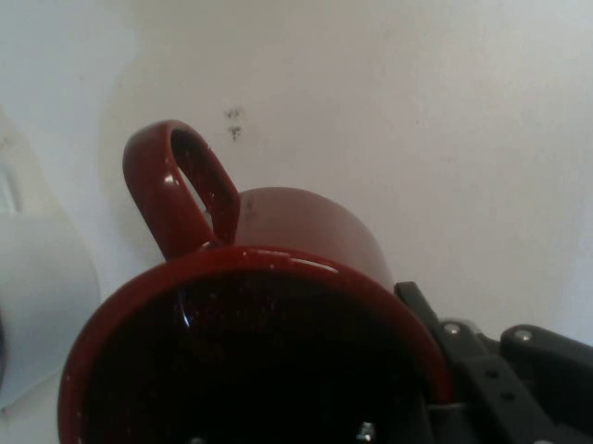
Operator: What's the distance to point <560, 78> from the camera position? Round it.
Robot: The depth is 9 inches.
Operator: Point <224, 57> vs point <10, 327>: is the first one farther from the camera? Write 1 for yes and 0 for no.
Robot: 1
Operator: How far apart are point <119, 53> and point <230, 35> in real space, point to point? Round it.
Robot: About 2 inches, straight-line.
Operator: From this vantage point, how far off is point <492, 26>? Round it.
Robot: Around 9 inches.
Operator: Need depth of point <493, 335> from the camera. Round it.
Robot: About 10 inches from the camera.
